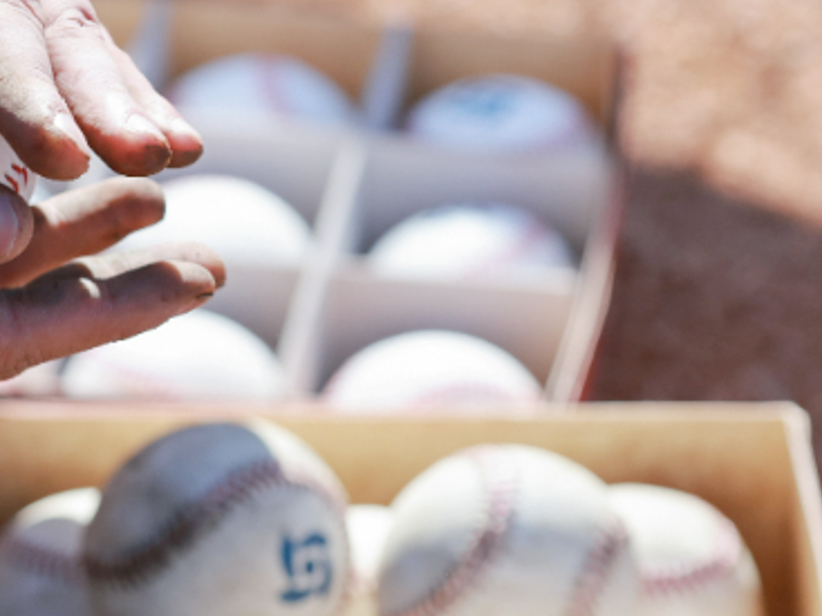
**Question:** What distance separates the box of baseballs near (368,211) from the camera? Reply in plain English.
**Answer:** The box of baseballs near (368,211) lies at roughly 0.901 meters from the camera.

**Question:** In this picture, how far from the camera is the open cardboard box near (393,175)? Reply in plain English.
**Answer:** The open cardboard box near (393,175) appears at a camera distance of 0.883 meters.

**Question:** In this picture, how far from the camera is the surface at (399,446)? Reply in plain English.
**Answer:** From where the picture was taken, the surface at (399,446) is about 0.666 meters away.

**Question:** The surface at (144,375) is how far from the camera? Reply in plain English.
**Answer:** The surface at (144,375) is at a depth of 0.756 meters.

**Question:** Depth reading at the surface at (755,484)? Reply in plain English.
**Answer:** The camera sees the surface at (755,484) at a depth of 0.653 meters.

